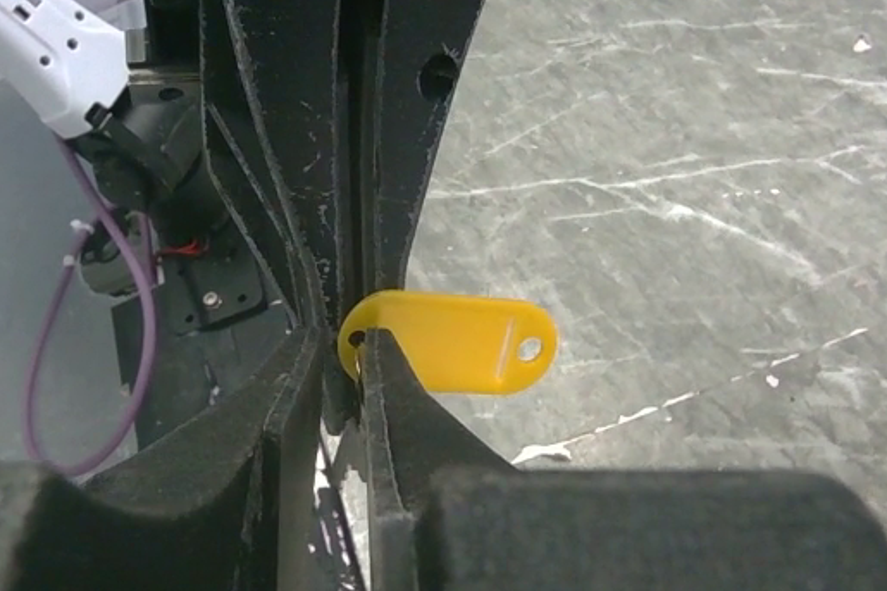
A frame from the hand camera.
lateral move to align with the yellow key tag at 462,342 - 0.025 meters to the right.
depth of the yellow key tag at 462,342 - 0.155 meters.
